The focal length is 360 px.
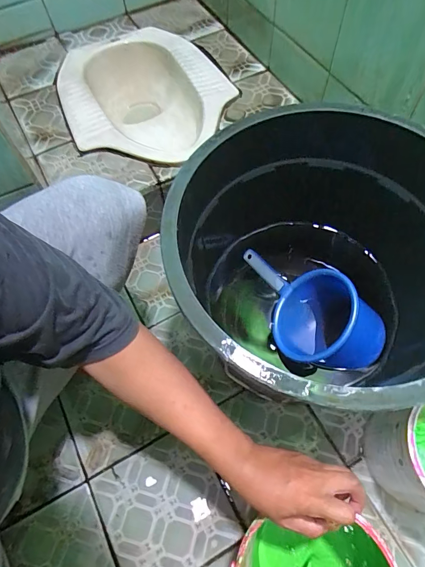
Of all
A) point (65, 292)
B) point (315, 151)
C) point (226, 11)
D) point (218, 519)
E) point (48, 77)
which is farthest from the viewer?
point (226, 11)

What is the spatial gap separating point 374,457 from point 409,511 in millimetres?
100

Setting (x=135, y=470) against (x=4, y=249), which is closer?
(x=4, y=249)

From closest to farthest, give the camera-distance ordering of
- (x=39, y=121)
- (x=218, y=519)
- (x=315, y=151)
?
(x=315, y=151), (x=218, y=519), (x=39, y=121)

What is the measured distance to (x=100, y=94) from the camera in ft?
3.767

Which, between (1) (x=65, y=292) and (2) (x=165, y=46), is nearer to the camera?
(1) (x=65, y=292)

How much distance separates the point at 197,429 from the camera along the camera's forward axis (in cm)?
40.9

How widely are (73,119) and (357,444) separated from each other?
0.944 m

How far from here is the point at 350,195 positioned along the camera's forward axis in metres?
0.584

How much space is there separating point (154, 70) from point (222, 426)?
3.549 feet

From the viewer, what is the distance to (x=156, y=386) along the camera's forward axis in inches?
15.98

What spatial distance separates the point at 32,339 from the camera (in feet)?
1.136

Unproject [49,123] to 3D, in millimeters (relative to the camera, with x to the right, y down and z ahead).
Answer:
(-404, -395, 882)

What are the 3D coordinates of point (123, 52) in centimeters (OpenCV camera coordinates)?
(-28.0, -72.5, 112.1)

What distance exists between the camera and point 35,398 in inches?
18.50

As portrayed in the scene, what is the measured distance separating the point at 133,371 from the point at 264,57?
103.8 centimetres

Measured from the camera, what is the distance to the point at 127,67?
1.135 metres

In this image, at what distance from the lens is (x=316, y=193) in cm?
60.3

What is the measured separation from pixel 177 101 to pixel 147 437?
0.901m

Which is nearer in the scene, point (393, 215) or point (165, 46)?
point (393, 215)

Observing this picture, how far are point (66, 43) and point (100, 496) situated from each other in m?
1.227

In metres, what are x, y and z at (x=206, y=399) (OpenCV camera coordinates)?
(-0.008, 0.140, 0.429)

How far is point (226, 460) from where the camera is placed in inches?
15.99
